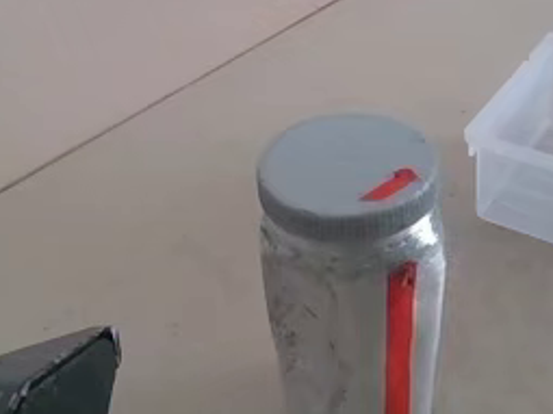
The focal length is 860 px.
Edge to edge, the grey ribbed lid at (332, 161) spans 4.6cm.
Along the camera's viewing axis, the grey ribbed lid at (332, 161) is 22.5cm out.
